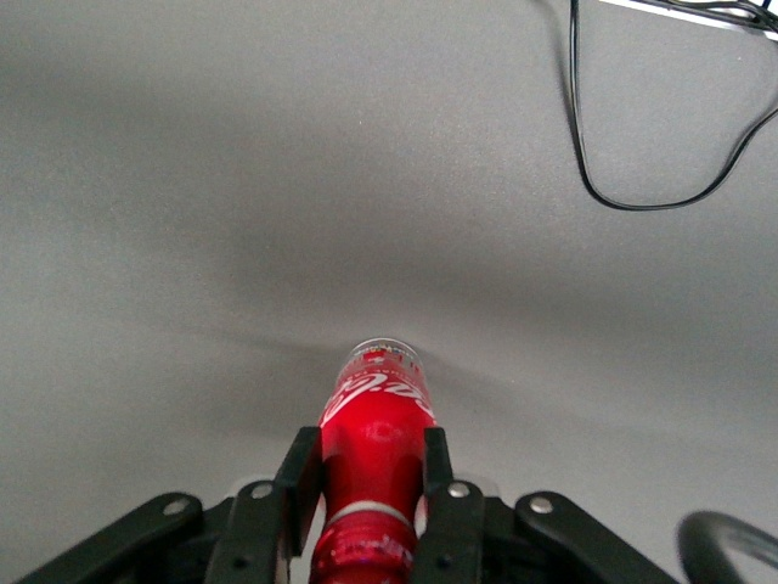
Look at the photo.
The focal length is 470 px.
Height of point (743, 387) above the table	0.0cm.
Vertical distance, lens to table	28.1cm.
